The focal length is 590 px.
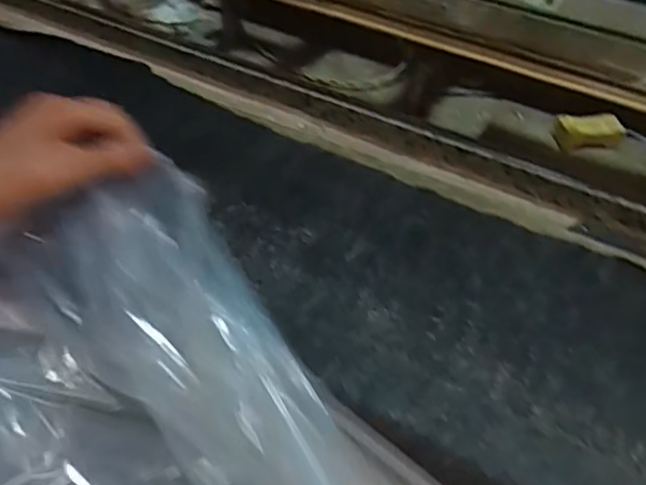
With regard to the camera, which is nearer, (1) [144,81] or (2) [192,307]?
(2) [192,307]

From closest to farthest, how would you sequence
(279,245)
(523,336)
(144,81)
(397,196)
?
(523,336) < (279,245) < (397,196) < (144,81)

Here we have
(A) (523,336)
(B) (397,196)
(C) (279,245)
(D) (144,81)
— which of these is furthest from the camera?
(D) (144,81)

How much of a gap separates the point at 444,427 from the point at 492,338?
0.07 m

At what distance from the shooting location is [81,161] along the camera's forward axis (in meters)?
0.41

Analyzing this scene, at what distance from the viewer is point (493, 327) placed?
0.38 meters

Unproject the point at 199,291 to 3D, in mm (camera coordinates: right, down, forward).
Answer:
(-80, 31, 377)

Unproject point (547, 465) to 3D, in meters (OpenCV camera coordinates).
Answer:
(0.121, 0.120, 0.315)

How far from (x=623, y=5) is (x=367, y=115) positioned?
27.5 centimetres

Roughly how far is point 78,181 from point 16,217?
0.05 m

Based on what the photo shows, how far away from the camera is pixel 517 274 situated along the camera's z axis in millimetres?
404

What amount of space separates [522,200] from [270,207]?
0.20 m

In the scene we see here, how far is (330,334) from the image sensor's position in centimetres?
37.2

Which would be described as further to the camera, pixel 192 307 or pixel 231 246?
pixel 231 246

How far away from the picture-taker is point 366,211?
0.43 metres

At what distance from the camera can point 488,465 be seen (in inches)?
12.49

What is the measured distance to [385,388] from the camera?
0.34 m

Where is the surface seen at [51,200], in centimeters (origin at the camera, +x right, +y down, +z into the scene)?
(-18.4, -2.9, 39.8)

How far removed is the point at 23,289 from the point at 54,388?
0.250 ft

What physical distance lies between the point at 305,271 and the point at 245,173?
0.10 metres

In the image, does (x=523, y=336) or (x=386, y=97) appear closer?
(x=523, y=336)

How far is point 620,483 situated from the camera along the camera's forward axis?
308 millimetres

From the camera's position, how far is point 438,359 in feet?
1.18
